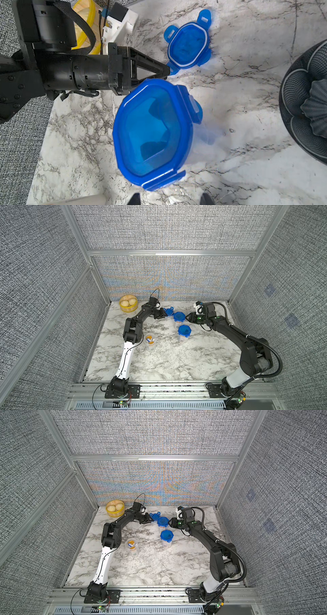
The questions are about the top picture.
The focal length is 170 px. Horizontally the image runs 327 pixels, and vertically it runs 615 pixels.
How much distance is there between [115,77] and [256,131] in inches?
8.35

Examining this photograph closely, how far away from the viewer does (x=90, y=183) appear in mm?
409

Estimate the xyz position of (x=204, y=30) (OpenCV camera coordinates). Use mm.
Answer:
(76, -121, 304)

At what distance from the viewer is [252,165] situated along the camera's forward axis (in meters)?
0.215

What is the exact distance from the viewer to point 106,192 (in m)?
0.371

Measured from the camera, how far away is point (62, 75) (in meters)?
0.255

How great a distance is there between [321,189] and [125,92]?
0.266m

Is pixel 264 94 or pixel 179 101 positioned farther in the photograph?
pixel 264 94

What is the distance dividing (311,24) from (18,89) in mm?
386

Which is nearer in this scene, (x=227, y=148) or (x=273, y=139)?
(x=273, y=139)

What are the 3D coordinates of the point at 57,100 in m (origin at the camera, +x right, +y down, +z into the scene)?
(-0.390, -0.005, 0.637)

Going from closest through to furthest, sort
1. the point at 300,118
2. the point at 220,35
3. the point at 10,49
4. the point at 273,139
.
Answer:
the point at 300,118, the point at 273,139, the point at 220,35, the point at 10,49

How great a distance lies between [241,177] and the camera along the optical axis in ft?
0.717

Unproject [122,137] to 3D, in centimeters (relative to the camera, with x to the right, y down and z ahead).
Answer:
(-4.0, 3.2, 16.3)

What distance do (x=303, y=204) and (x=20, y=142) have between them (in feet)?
2.735

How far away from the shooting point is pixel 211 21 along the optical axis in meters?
0.301

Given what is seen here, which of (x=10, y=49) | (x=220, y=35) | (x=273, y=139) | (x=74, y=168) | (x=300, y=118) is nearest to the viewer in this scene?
(x=300, y=118)

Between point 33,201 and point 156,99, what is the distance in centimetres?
67.3

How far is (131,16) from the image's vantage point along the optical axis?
11.51 inches

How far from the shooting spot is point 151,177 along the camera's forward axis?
13.1 cm

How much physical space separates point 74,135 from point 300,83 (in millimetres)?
541

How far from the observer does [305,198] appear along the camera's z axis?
0.578 ft

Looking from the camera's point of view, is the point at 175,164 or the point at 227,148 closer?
the point at 175,164
